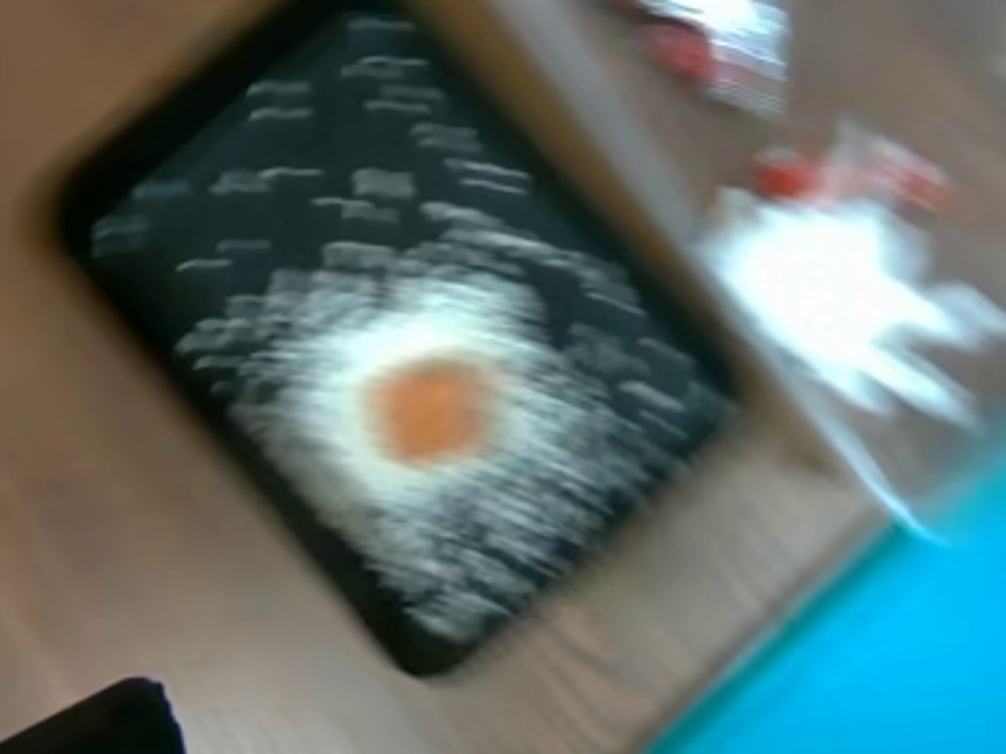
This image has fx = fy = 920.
Grasp planning: width of the black tray @ <334, 94> in m? 0.19 m
What is the maximum extent of the black tray @ <334, 94> in m? 0.28 m
